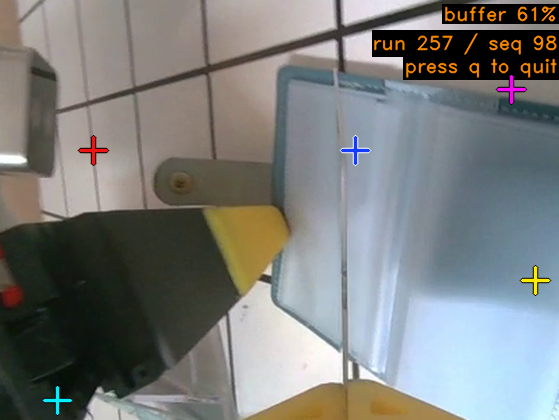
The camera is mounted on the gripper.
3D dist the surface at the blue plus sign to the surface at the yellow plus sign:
7.3 cm.
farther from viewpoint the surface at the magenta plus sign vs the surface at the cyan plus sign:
The surface at the cyan plus sign.
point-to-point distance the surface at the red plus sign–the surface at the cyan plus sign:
30.2 cm.
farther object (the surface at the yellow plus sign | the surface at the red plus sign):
The surface at the red plus sign.
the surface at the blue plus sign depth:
17.9 cm.
